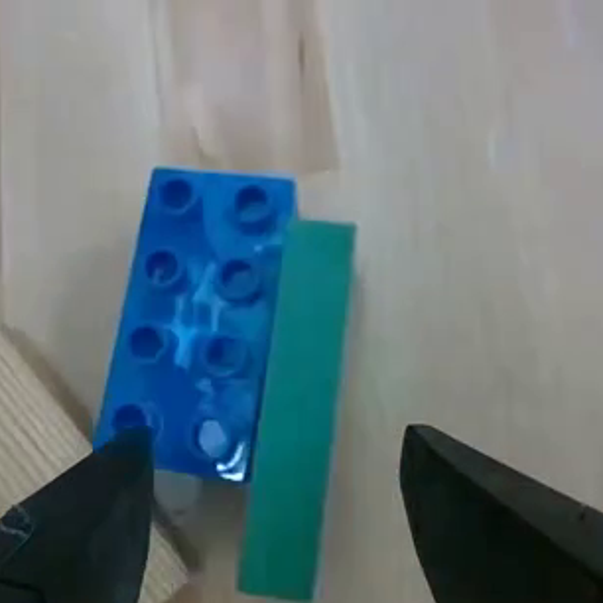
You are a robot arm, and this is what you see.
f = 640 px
Q: Please estimate the real-world length of the blue block at (201, 294), taking its longest visible dimension. Round it.
A: 2 inches
Q: What's the minimum gripper opening that fits around the blue block at (201, 294)? Round it.
A: 1 inch
